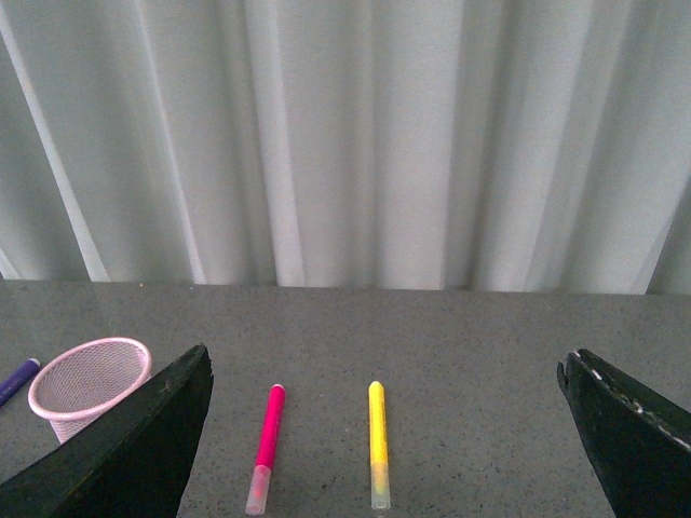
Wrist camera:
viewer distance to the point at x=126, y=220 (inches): 25
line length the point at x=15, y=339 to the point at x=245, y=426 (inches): 14
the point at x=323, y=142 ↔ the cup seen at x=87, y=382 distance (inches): 15
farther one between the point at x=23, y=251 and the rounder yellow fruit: Not in this picture
